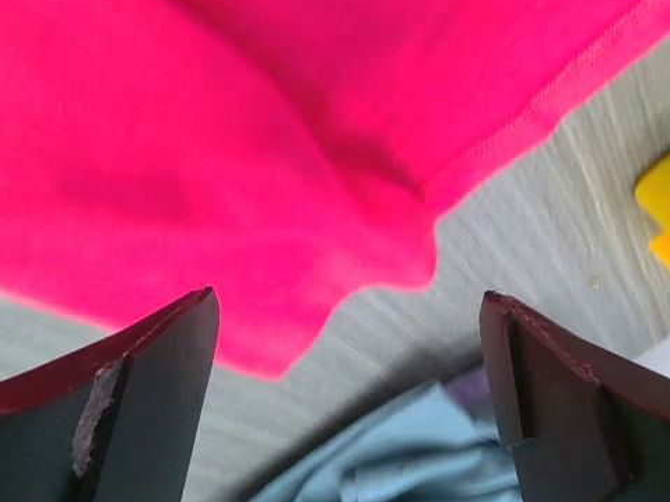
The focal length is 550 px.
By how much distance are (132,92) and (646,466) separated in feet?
0.453

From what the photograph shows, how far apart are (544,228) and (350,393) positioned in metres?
0.129

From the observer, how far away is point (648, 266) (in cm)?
30.0

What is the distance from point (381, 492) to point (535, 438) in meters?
0.197

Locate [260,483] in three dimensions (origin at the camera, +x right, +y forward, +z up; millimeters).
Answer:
(-43, 324, -135)

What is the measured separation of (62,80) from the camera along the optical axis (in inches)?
5.40

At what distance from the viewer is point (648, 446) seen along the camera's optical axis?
64 millimetres

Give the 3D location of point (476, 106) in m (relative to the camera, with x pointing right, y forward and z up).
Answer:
(0.048, 0.181, 0.049)

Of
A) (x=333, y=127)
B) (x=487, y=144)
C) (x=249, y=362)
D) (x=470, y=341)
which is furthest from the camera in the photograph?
(x=470, y=341)

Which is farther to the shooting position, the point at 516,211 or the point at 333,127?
the point at 516,211

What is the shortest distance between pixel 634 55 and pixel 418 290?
0.414ft

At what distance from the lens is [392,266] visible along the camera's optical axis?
20.2cm

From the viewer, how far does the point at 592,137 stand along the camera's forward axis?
215mm

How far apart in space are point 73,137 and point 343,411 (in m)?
0.204

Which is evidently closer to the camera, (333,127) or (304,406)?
(333,127)

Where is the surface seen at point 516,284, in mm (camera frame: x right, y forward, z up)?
(91, 269, -17)

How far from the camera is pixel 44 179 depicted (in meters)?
0.153

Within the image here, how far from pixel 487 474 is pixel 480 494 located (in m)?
0.015

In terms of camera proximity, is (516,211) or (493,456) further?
(493,456)

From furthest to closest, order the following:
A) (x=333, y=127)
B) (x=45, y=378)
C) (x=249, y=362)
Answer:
1. (x=249, y=362)
2. (x=333, y=127)
3. (x=45, y=378)

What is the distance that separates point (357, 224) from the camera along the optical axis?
0.184m

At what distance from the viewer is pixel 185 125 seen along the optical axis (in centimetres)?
15.4

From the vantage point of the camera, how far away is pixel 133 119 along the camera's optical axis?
14.9 centimetres
